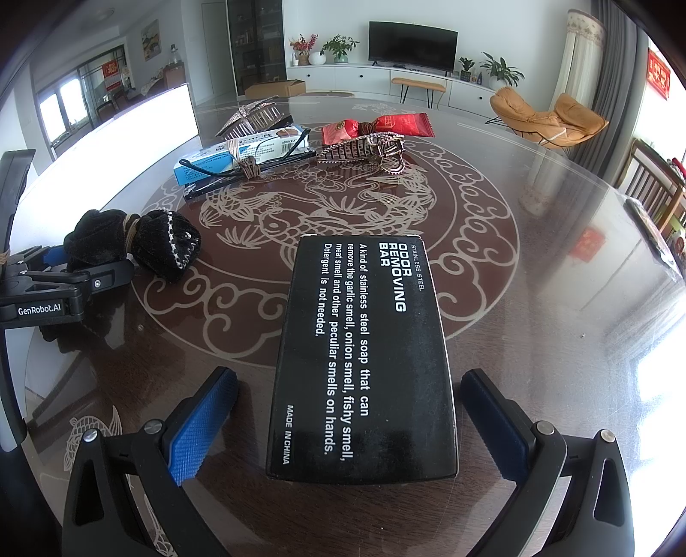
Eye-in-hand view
Let me know the depth of point x=223, y=360.
Answer:
I'd estimate 117 mm.
How do point x=527, y=151 and point x=286, y=224 compare, which is closer to the camera?
Answer:
Point x=286, y=224 is in front.
What's the distance from my viewpoint to point x=400, y=265?
Answer:
119 mm from the camera.
What distance is there between point x=435, y=250 and point x=298, y=353?
Answer:
Somewhere around 112 mm.
What is the true 3D distance from point x=327, y=497 to point x=400, y=265?
Answer:
~107 mm
How far is point x=327, y=497 from me, looking through this camera?
Answer:
Looks like 83 mm.
Given point x=298, y=353 and point x=435, y=250, return the one farther from the camera.
Answer:
Point x=435, y=250 lies farther out.
what is distance between point x=527, y=151 and point x=223, y=360
Answer:
Roughly 486 mm in a straight line.
